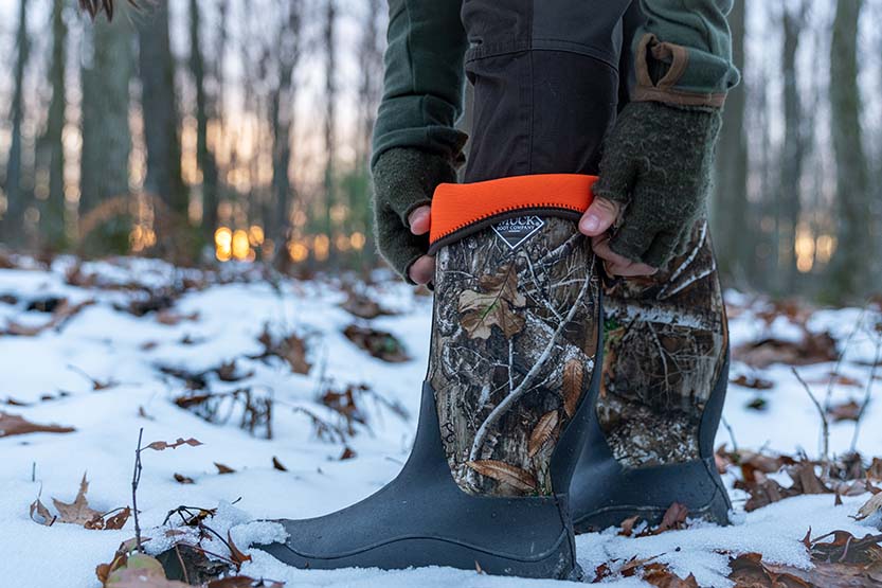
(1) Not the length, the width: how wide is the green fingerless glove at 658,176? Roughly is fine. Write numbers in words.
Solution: one hundred four millimetres
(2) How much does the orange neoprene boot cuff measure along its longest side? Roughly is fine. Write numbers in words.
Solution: one hundred fifty-eight millimetres
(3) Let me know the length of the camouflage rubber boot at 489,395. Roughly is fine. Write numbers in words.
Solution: three hundred eighty millimetres
